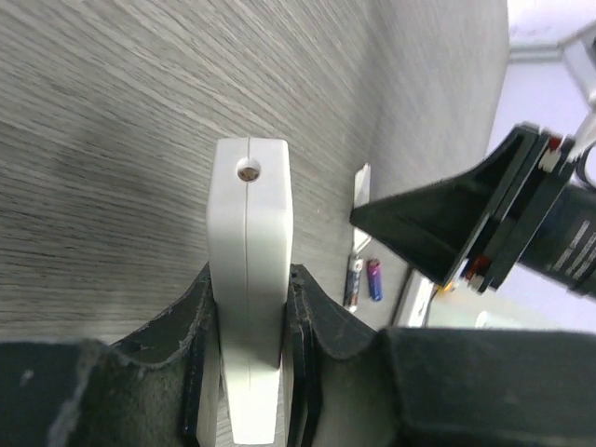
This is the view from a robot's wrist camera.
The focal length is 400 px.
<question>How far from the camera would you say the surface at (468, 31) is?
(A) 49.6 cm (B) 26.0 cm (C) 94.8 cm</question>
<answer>(A)</answer>
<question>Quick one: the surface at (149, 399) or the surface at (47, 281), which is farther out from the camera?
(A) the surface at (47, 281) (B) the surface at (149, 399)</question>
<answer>(A)</answer>
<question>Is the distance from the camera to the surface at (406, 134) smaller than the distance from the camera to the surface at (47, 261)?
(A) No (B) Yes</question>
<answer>(A)</answer>
